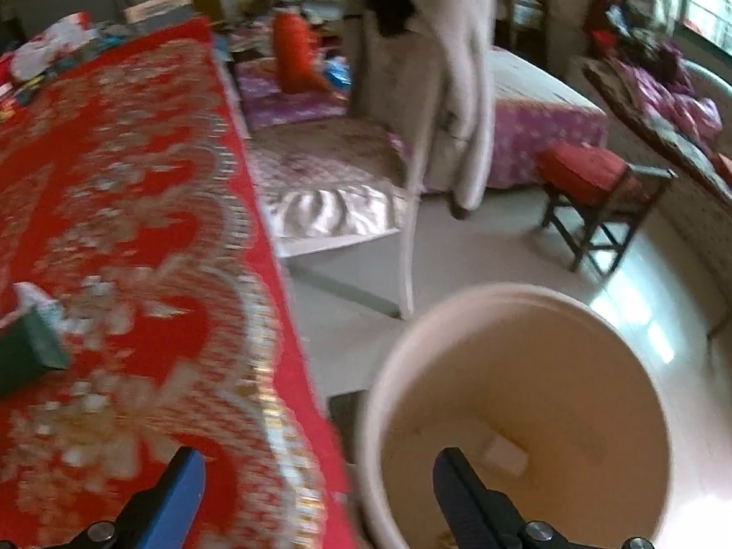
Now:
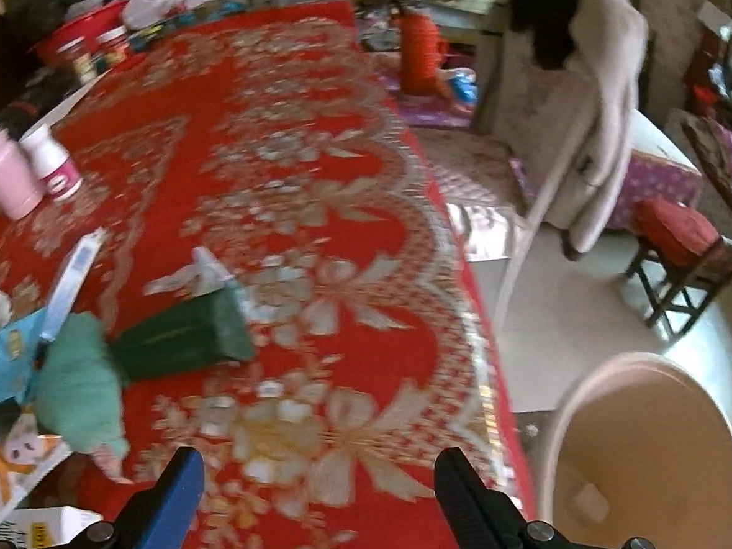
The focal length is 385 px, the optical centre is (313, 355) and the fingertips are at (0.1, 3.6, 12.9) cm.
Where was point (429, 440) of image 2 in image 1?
[197, 408]
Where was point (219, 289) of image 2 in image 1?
[27, 313]
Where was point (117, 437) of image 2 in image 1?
out of view
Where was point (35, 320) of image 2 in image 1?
out of view
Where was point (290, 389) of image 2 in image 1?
[94, 385]
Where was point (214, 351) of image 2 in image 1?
[37, 364]
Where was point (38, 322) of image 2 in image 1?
out of view
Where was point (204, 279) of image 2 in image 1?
[23, 308]
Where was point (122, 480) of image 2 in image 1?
out of view
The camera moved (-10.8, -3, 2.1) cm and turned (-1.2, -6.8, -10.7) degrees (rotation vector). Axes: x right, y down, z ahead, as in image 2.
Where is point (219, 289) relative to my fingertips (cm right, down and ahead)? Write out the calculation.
Match in image 1: (27, 313)
Lens distortion: too large to triangulate
Estimated depth ~ 20.8 cm
Right of the camera ~ -5.3 cm
Down from the camera ~ -3.7 cm
Offset = (right, down, depth) - fingertips = (-5.3, -3.7, 20.8) - (0.1, 3.6, 12.9) = (-5.4, -7.3, 7.9) cm
Between the fingers? no
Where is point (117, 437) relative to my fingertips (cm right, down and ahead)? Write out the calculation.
Match in image 1: out of view, so can't triangulate
Estimated depth ~ 19.3 cm
Right of the camera ~ -11.1 cm
Down from the camera ~ 4.6 cm
Offset = (right, down, depth) - fingertips = (-11.1, 4.6, 19.3) - (0.1, 3.6, 12.9) = (-11.2, 1.0, 6.4) cm
Between the fingers? no
